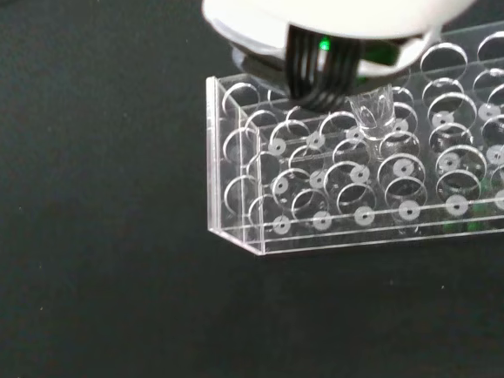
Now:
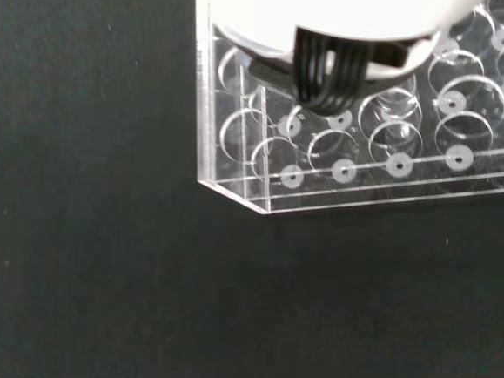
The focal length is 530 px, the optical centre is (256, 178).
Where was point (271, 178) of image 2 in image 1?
[265, 226]
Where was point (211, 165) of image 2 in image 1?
[217, 217]
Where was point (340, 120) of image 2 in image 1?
[319, 180]
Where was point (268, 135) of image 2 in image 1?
[262, 192]
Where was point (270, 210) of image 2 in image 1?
[264, 251]
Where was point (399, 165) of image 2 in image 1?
[365, 216]
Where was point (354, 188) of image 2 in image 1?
[331, 234]
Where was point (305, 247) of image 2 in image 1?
[293, 284]
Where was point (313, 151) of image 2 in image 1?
[295, 206]
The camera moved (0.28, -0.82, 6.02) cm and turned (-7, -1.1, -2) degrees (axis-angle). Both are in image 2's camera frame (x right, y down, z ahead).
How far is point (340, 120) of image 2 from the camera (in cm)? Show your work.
Match in image 1: (319, 180)
Lens distortion: small
Without the rotation = (319, 180) rotated by (7, 1.1, 2) degrees = (331, 117)
Parallax in x = 331 - 340 = -9 px, too small to triangulate
Estimated depth ~ 24.0 cm
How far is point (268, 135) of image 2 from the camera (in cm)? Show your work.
Match in image 1: (262, 192)
Lens distortion: small
Without the rotation = (262, 192) rotated by (7, 1.1, 2) degrees = (273, 127)
Parallax in y = 127 - 135 = -8 px, too small to triangulate
Estimated depth ~ 24.3 cm
